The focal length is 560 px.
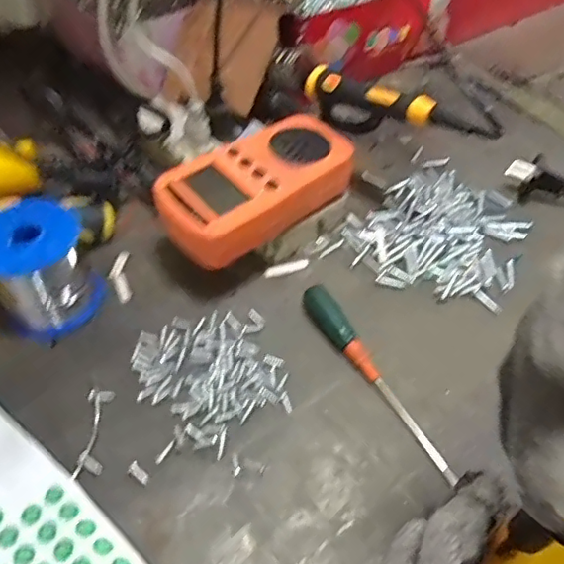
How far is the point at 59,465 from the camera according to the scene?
29.5 centimetres

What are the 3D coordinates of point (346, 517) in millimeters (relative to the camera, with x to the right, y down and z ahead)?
(34, 123, 290)

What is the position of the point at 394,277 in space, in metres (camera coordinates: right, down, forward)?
(0.078, -0.003, 0.388)

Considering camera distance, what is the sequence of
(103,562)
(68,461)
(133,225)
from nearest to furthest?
1. (103,562)
2. (68,461)
3. (133,225)

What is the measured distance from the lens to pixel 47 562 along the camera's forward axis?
260mm

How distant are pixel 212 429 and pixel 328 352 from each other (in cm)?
8.6

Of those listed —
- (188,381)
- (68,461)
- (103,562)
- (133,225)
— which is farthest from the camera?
(133,225)

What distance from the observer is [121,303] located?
369mm

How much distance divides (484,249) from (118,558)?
304 millimetres

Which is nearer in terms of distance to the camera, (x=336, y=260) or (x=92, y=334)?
(x=92, y=334)

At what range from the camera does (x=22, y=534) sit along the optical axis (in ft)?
0.880

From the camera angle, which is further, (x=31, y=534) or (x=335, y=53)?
(x=335, y=53)

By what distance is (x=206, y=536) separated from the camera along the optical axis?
0.279 meters

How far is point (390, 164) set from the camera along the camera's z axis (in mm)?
467

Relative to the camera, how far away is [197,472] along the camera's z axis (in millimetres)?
300

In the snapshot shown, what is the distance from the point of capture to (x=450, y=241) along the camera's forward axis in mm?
408

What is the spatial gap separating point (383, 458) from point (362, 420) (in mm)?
25

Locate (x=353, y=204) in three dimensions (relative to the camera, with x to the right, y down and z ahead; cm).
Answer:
(5.5, -6.0, 43.2)

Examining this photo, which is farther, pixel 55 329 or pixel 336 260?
pixel 336 260

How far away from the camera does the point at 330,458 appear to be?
0.309m

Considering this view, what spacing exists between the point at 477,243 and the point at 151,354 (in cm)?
24.3

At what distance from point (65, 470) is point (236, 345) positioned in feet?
0.386

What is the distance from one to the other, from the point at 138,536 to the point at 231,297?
15.5 cm
